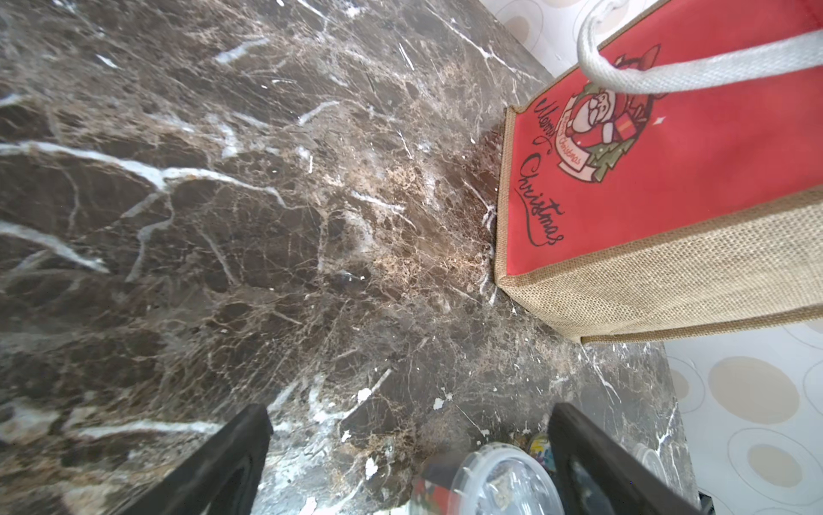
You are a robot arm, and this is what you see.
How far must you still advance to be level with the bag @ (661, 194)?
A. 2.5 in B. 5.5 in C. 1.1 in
B
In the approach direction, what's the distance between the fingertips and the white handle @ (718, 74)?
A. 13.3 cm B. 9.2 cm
A
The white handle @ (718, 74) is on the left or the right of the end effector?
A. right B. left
A
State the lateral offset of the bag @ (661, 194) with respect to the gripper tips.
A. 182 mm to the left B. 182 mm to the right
B
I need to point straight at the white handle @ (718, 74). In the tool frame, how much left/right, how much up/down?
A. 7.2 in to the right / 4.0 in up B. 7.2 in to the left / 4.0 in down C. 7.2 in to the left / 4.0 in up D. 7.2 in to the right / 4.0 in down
A
